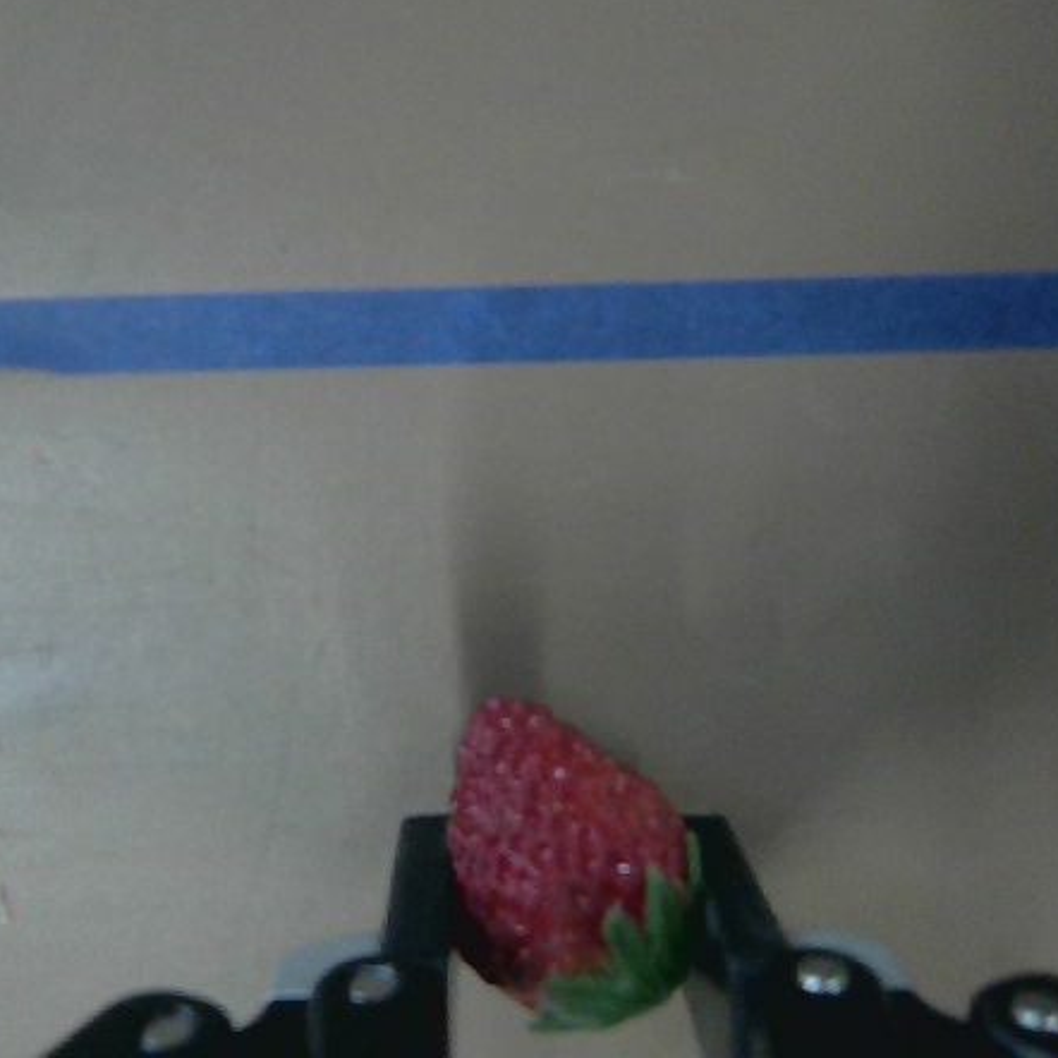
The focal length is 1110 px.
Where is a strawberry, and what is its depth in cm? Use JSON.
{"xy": [575, 860], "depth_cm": 12.7}
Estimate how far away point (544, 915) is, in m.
0.126
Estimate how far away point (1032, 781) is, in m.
0.162
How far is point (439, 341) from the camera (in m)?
0.145
